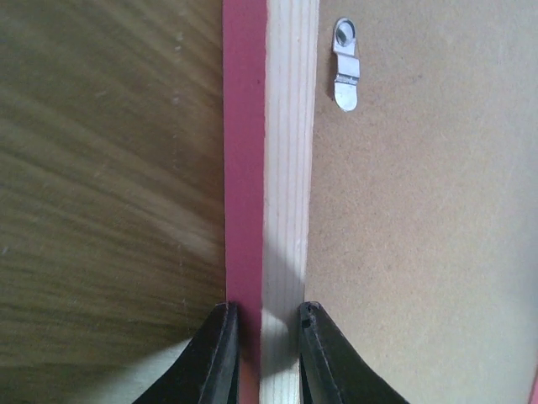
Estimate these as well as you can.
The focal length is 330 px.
the small metal turn clip depth (from camera): 0.103 m
approx. length of the small metal turn clip: 0.028 m
